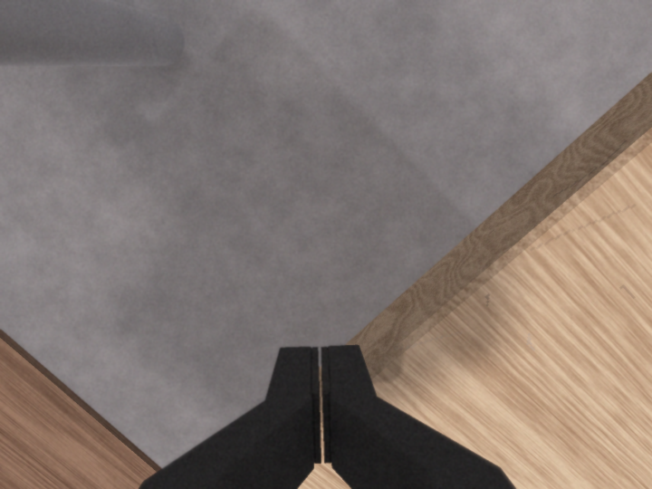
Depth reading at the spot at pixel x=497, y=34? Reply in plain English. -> I'd say 0.944 metres.
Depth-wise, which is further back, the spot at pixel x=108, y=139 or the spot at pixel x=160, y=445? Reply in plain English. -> The spot at pixel x=160, y=445.
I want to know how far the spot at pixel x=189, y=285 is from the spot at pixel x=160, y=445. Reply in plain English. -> They're about 0.485 metres apart.
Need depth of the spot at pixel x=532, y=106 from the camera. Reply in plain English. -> The depth is 0.991 metres.
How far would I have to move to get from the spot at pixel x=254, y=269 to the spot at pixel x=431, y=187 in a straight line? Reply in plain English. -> They're about 0.437 metres apart.
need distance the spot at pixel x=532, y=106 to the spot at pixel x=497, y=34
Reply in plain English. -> ~0.160 metres
